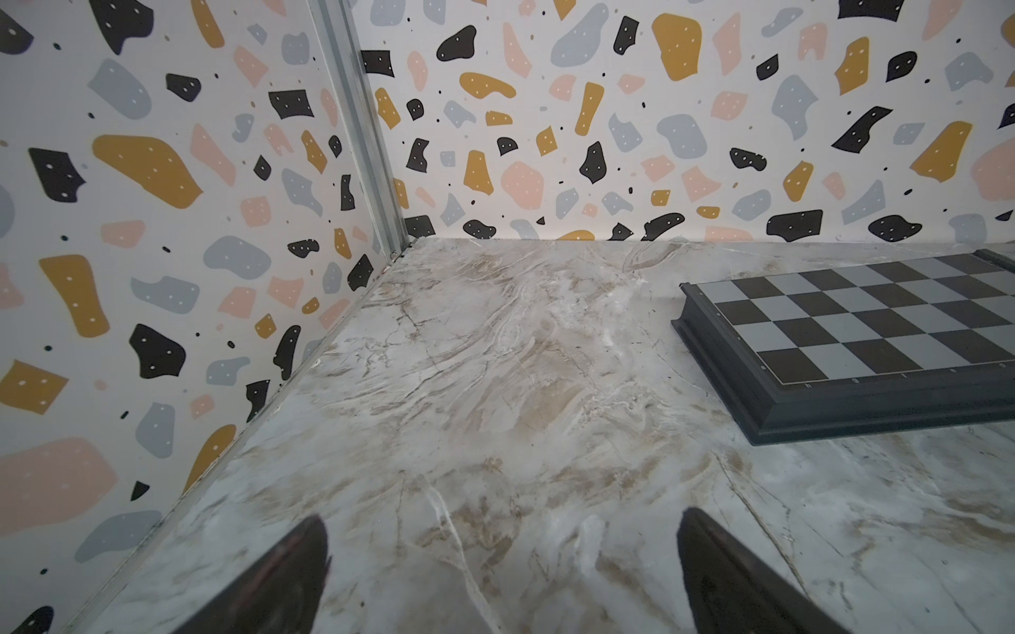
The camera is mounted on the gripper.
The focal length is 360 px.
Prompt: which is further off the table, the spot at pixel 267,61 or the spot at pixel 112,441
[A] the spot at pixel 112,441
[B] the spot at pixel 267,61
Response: [B] the spot at pixel 267,61

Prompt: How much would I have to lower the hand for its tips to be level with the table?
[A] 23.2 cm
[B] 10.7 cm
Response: [B] 10.7 cm

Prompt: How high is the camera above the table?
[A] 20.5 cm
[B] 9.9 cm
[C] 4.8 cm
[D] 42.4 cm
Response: [A] 20.5 cm

